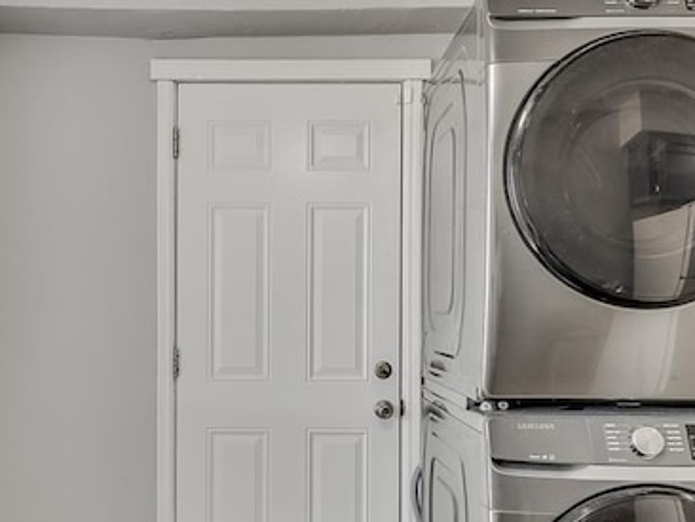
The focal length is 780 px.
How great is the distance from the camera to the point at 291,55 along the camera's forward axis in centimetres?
289

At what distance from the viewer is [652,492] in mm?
1755

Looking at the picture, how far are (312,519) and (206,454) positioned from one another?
1.47ft

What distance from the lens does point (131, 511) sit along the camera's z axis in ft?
8.97

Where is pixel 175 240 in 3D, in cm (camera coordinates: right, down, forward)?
(-62, -7, 278)

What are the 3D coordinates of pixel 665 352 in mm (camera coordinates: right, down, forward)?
(725, 212, 1851)

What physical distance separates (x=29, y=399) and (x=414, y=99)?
176 centimetres

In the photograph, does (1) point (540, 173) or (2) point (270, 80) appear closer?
(1) point (540, 173)

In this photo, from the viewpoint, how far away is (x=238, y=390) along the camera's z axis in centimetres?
277

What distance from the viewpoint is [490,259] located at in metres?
1.81

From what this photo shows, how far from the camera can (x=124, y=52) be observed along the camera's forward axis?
112 inches

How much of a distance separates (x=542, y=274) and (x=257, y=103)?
4.66ft

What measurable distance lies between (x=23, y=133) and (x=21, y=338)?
29.3 inches

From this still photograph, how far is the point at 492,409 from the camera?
6.09 ft

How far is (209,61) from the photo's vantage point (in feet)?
9.28

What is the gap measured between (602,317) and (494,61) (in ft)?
2.07

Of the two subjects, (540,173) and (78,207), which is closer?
(540,173)

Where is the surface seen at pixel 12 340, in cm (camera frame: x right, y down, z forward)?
(-122, 29, 274)

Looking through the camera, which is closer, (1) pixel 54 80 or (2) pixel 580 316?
(2) pixel 580 316

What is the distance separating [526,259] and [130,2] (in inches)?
63.8

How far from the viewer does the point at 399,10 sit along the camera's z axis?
271 cm
